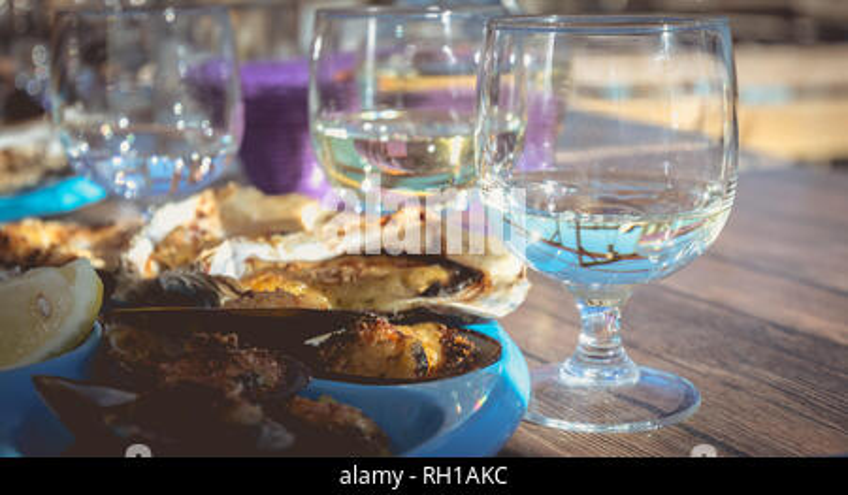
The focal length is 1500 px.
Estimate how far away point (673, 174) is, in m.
0.420
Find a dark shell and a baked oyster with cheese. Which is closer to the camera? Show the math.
Dark shell: pixel (289, 332), depth ≈ 37.8 cm
Baked oyster with cheese: pixel (326, 256), depth ≈ 44.6 cm
Comparison: 37.8 < 44.6
Closer to the camera: dark shell
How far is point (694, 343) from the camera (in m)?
0.450
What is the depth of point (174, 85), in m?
0.552
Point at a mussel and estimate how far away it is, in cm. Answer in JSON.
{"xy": [302, 343], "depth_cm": 37.7}
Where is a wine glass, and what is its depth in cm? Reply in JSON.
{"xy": [605, 183], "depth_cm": 43.1}
